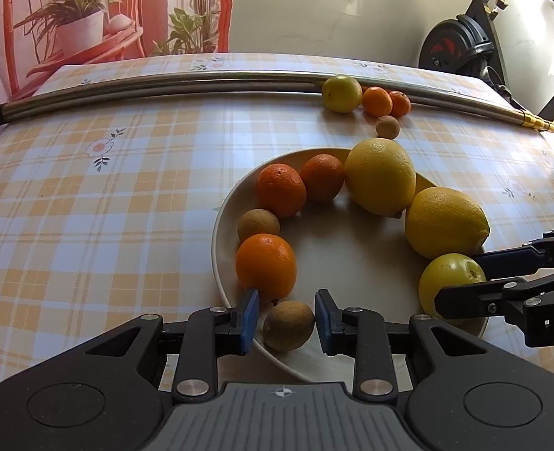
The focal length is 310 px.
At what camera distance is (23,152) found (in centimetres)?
27.0

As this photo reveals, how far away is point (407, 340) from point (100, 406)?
0.089 m

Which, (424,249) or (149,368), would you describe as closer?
(149,368)

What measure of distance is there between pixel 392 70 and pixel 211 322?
54.8 cm

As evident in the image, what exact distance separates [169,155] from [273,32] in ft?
4.203

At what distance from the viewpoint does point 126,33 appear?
643 millimetres

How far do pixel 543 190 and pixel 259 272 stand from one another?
40.4 cm

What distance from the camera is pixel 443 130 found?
35.9 cm

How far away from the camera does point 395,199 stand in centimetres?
21.6

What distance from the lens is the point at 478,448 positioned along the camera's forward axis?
0.119ft

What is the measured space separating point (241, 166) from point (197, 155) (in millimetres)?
45

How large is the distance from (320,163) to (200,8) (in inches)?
39.40

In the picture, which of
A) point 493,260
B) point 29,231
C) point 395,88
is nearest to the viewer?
point 493,260

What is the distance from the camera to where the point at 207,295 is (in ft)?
0.639

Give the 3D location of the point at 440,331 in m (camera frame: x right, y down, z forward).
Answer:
(0.052, 0.034, 0.085)

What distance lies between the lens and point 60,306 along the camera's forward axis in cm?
17.4

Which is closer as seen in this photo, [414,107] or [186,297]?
[186,297]

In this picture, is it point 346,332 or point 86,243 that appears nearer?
point 346,332

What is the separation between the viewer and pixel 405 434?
0.046 meters

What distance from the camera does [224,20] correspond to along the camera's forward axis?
3.348 ft

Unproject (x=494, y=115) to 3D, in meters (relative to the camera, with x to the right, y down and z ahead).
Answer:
(0.361, -0.183, 0.404)

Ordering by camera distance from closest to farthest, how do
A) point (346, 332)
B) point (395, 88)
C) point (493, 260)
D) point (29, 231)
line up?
point (346, 332)
point (493, 260)
point (29, 231)
point (395, 88)

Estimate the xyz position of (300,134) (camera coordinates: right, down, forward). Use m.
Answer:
(0.025, -0.095, 0.316)
